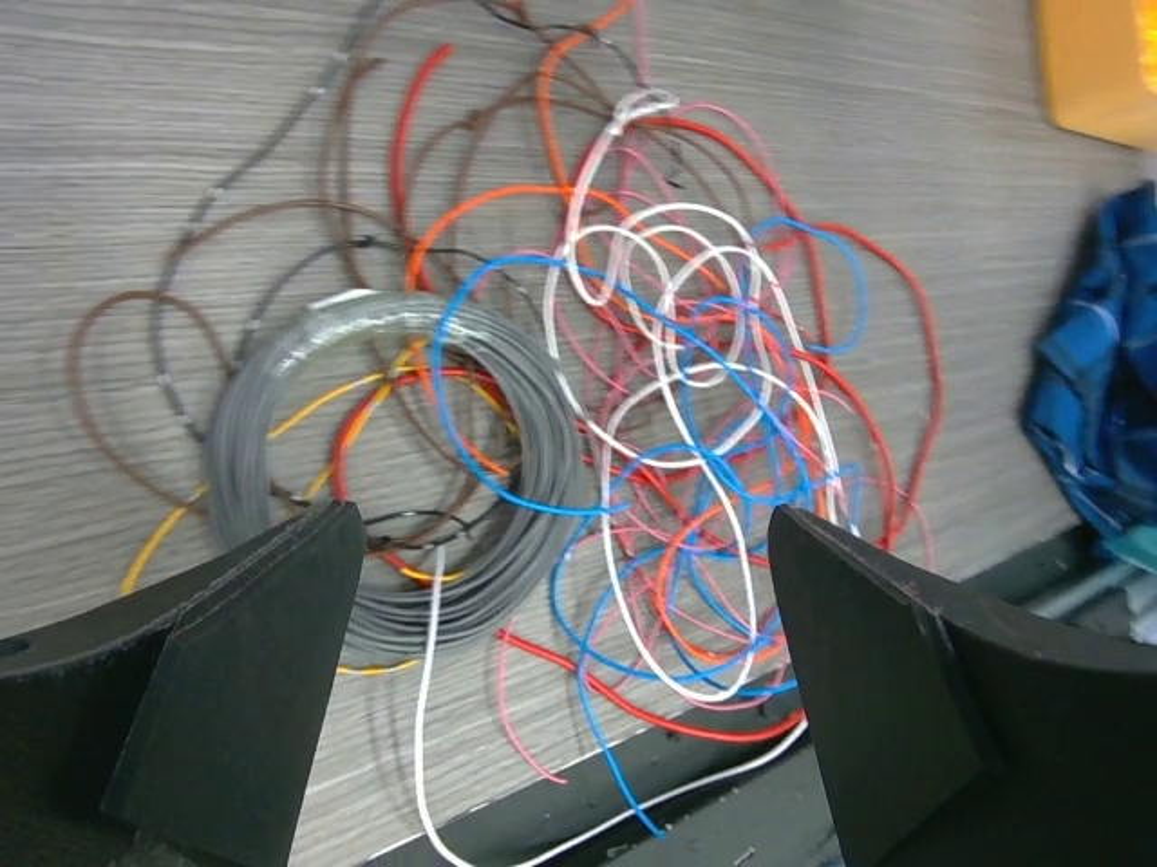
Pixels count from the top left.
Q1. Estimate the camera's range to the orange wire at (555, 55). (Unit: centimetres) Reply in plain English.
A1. Somewhere near 27.1 cm.

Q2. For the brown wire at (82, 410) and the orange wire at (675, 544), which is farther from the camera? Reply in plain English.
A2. Farther: the orange wire

